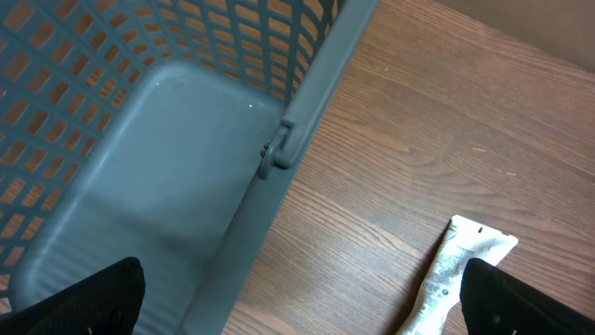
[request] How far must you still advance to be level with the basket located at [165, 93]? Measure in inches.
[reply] 13.8 inches
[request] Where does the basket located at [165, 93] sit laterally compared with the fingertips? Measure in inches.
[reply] 7.3 inches to the left
